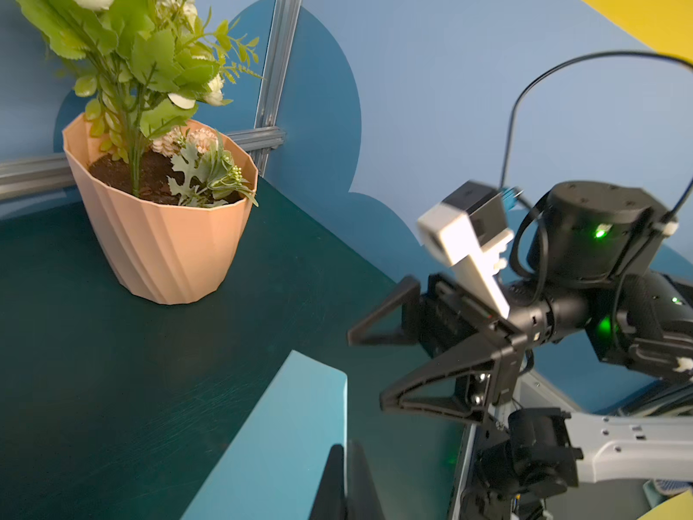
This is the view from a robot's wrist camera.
Between the point at (298,144) and the point at (176,442), the lens is nearest to the point at (176,442).
Comparing how far the point at (270,130) and the point at (471,375) are from the camera, the nearer is the point at (471,375).
Looking at the point at (127,72) and the point at (629,113), the camera sits closer to the point at (127,72).
From the lens, the point at (586,392) is about 58.9 cm away.
distance from the point at (471,375) to the point at (586,392) is roughly 60.1 cm
The distance separating the point at (176,442) and the point at (298,144) is roughly 58.2 cm.
The straight-line distance between the point at (270,130) and the point at (629,113) is 62.3 cm.
